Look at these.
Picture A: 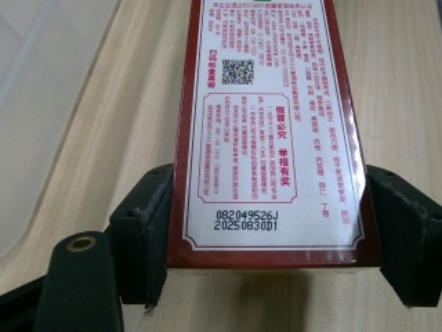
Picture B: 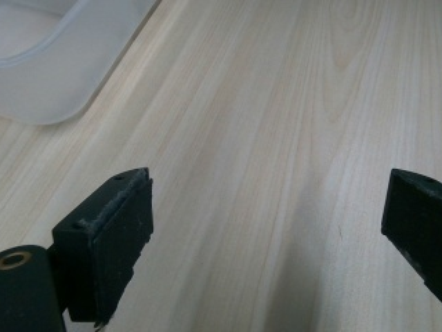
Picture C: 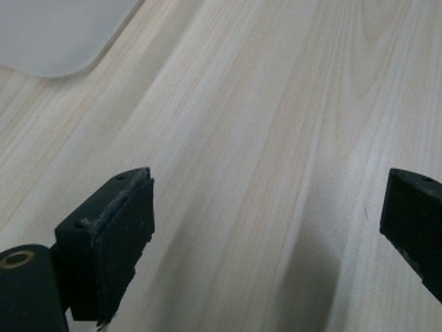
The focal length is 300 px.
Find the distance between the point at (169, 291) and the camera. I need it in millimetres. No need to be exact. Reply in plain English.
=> About 114 mm from the camera.
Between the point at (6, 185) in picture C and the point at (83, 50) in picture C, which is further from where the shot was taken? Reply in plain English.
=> Probably the point at (83, 50) in picture C.
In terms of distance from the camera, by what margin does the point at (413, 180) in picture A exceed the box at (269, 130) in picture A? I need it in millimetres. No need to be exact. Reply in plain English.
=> Something like 54 mm.
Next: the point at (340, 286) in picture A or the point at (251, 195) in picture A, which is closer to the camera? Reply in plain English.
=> That would be the point at (251, 195) in picture A.
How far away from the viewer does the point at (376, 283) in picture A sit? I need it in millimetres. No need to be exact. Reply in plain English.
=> Around 121 mm.
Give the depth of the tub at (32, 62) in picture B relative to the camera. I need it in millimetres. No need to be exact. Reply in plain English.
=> Around 121 mm.
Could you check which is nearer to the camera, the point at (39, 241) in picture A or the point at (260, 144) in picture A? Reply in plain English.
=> the point at (260, 144) in picture A
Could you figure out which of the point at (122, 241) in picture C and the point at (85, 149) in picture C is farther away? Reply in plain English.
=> I think the point at (85, 149) in picture C.
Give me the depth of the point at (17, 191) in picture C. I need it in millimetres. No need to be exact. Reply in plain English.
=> 128 mm, roughly.
